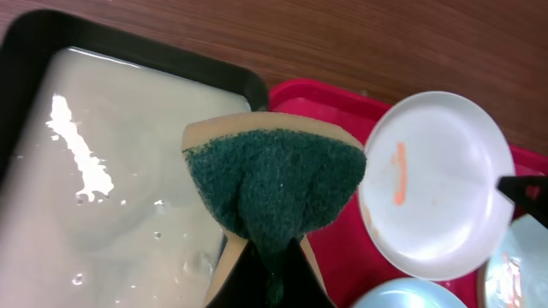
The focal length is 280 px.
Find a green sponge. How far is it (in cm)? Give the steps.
Position in the image: (276, 175)
Endpoints: (226, 229), (349, 144)
Span in pixels = √((349 - 226)² + (229 - 144)²) = 150 px
True span ≈ 4.4 cm
Distance = focal length × true span / span in pixels = 280 × 4.4 / 150 = 8.2 cm
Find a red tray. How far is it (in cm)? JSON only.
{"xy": [354, 268], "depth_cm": 26.9}
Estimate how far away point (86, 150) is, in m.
0.223
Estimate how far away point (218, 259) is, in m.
0.238
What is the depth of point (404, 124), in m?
0.283
